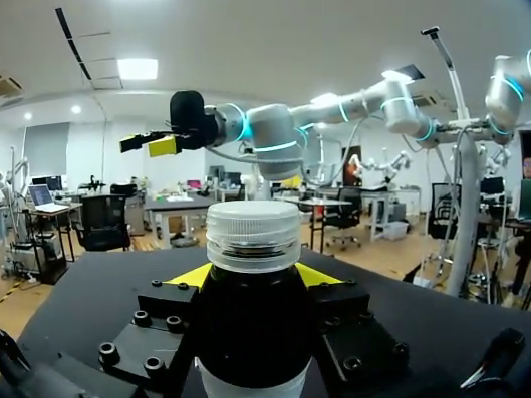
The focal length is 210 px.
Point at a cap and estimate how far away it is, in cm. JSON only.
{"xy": [252, 234], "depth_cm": 8.6}
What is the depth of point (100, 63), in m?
1.481
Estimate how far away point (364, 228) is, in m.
4.138
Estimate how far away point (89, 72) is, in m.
1.545
